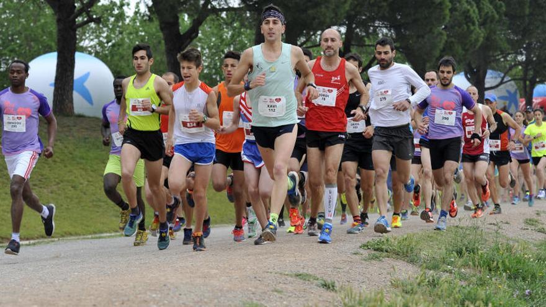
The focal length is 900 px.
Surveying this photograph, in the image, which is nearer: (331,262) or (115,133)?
(331,262)

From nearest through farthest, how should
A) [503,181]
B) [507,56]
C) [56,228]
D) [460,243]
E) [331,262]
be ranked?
[331,262] < [460,243] < [56,228] < [503,181] < [507,56]

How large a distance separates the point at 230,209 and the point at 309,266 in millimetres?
13884

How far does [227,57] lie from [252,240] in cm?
226

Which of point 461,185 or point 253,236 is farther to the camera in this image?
point 461,185

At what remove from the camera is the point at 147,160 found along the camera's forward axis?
10.3 m

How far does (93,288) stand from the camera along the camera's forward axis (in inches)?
239

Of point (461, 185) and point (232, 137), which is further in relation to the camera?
point (461, 185)

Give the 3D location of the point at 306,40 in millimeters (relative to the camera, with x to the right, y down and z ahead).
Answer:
(1039, -3555, 28078)

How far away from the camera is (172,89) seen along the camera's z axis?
400 inches

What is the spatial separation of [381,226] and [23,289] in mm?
5005

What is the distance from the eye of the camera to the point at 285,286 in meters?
6.48

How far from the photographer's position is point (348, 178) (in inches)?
453

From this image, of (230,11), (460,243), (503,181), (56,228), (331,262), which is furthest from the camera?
(230,11)

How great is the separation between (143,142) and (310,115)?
1944 mm

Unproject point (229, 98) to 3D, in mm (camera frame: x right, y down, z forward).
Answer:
(-550, -694, 11266)

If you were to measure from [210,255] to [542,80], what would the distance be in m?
37.9

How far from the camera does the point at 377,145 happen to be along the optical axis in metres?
10.9

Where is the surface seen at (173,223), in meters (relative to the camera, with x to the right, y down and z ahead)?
(-1.52, 1.07, 13.66)

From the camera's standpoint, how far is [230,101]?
11242mm

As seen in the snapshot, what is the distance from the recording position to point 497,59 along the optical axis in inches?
1689

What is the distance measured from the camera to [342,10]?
82.4ft

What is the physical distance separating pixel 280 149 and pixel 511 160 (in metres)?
13.8
